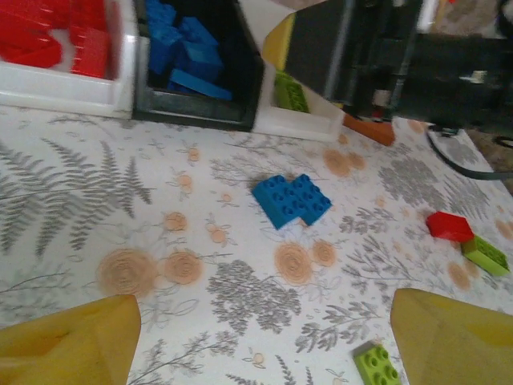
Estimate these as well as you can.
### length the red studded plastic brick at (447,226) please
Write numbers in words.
seven centimetres

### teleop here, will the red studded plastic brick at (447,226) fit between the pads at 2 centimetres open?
no

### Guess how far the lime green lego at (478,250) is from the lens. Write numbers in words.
forty-two centimetres

